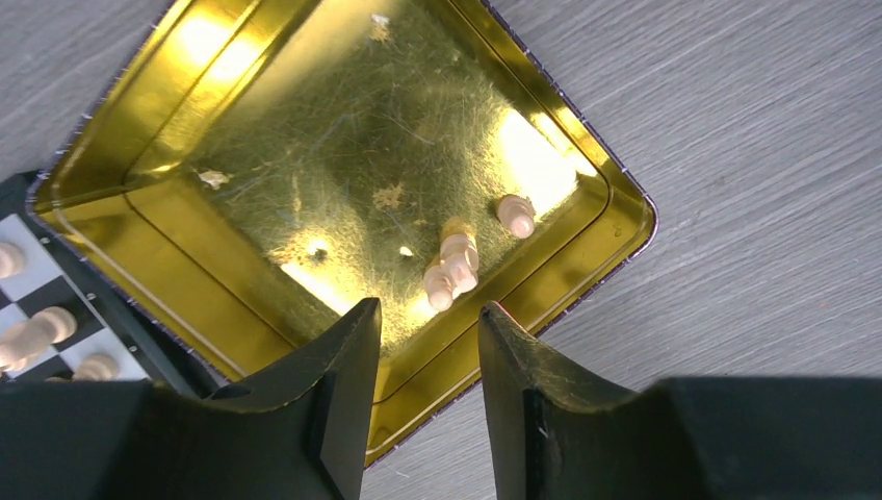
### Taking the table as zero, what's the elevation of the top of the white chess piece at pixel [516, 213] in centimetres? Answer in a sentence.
Its top is 3.1 cm up.

